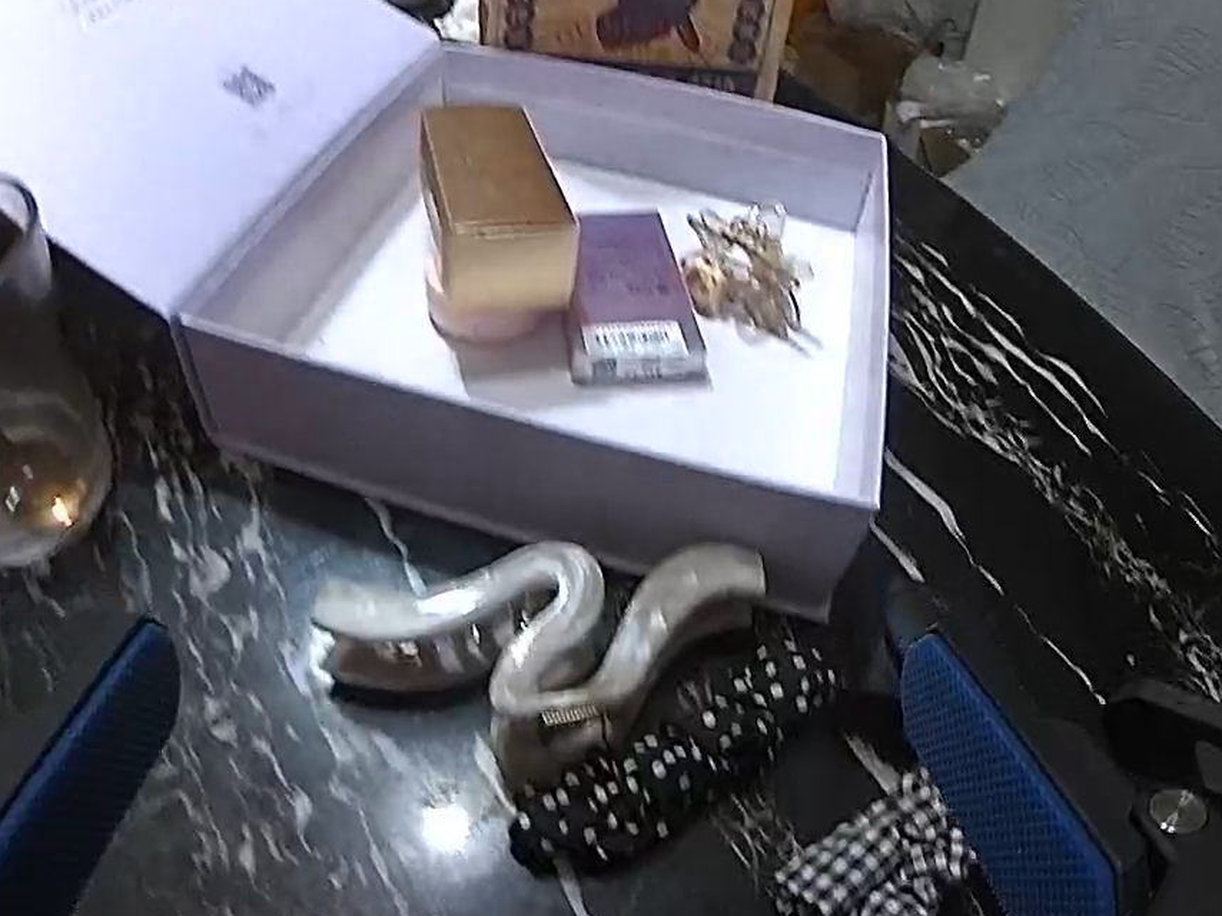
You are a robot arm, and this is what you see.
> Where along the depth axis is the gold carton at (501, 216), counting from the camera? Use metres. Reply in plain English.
In this image, the depth of the gold carton at (501, 216) is roughly 0.293 metres.
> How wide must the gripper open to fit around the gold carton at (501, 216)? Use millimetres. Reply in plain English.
Edge to edge, the gold carton at (501, 216) spans 48 millimetres.
